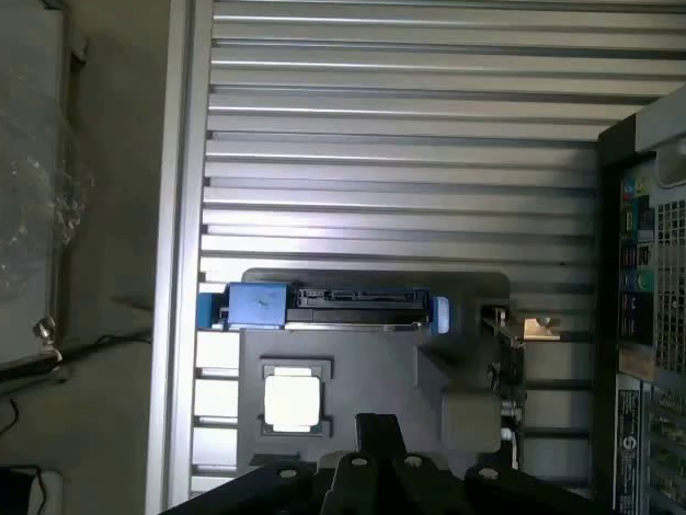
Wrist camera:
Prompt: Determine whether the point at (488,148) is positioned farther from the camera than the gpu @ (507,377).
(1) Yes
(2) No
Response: 1

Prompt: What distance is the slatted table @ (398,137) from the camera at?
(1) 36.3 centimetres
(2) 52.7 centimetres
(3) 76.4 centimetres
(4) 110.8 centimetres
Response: 1

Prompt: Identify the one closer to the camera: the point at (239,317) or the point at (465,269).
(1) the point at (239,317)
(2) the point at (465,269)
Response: 1

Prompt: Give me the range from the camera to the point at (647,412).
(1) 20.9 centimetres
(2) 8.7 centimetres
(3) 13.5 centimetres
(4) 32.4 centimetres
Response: 4

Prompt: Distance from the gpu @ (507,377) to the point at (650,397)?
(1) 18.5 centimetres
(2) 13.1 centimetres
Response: 2

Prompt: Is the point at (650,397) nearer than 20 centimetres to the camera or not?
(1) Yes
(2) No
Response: 2

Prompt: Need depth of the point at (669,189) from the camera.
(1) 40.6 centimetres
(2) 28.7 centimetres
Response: 2

